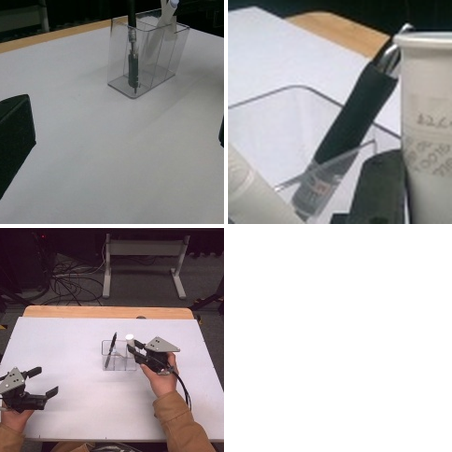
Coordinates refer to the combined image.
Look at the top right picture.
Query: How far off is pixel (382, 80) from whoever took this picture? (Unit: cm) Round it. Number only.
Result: 14
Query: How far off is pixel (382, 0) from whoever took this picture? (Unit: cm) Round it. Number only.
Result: 150
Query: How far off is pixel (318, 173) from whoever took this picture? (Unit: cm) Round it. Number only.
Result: 15
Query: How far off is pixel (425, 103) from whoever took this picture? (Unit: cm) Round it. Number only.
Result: 8
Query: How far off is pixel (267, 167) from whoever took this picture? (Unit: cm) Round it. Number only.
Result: 18
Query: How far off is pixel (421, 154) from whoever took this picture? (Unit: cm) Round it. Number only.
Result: 8
